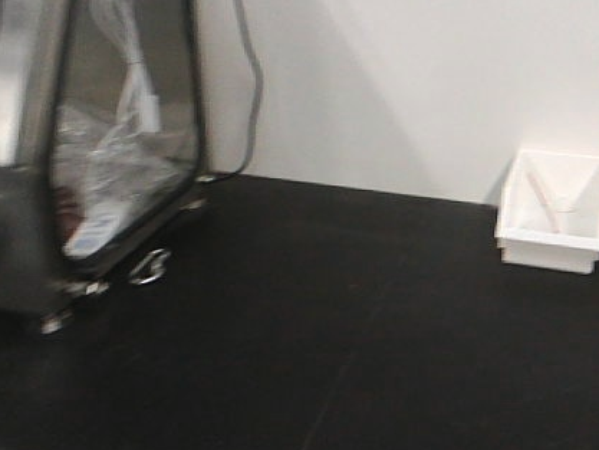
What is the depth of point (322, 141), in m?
1.318
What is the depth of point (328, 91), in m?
1.280
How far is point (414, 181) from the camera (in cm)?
130.4
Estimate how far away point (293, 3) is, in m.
1.226
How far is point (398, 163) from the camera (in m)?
1.295
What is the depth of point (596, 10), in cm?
110.7
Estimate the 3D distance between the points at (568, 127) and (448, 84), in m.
0.214
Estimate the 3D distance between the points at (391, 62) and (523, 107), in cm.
24.0
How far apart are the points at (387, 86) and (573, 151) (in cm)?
34.1
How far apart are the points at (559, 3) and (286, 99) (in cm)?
50.8
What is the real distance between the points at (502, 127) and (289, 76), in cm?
39.5
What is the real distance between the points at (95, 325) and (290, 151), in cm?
53.3
